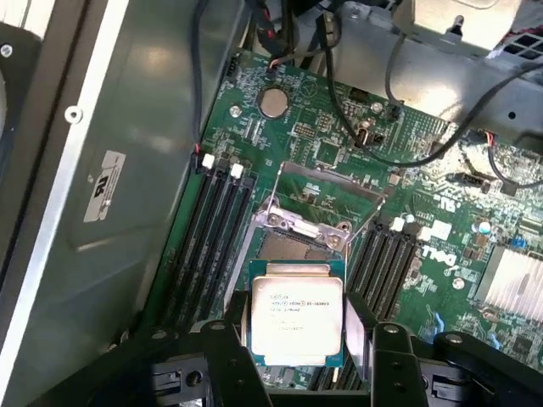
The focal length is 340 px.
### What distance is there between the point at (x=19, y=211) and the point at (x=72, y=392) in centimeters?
Roughly 5.2 cm.

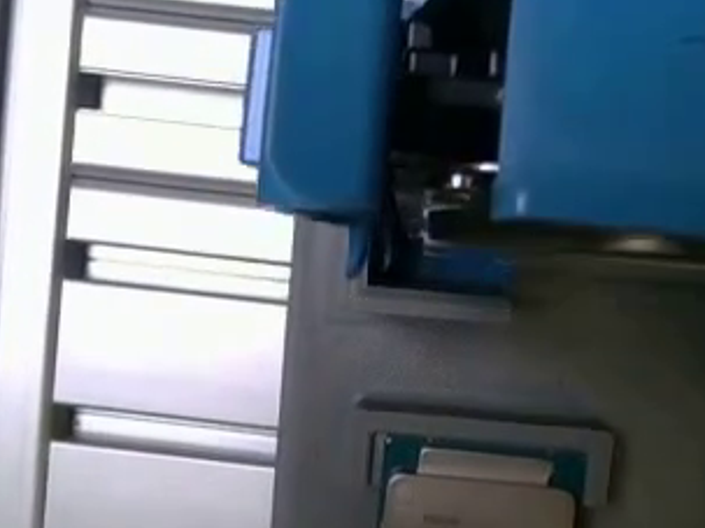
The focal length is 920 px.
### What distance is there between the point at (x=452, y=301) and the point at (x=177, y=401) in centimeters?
Roughly 8.0 cm.

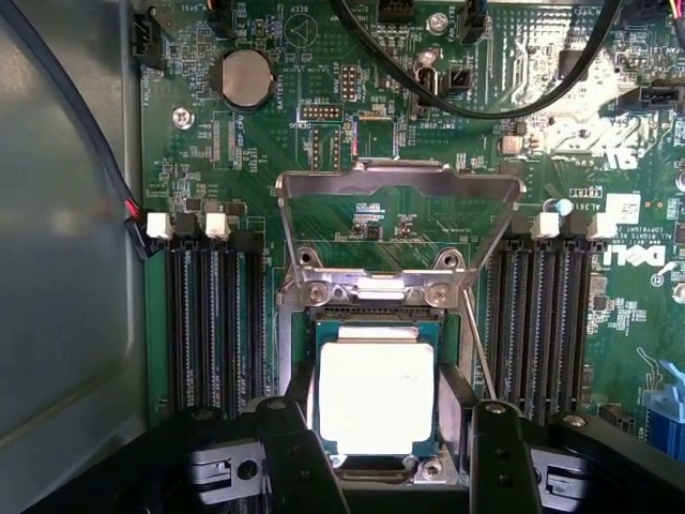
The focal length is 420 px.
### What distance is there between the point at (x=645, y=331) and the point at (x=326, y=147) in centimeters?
Roughly 14.6 cm.

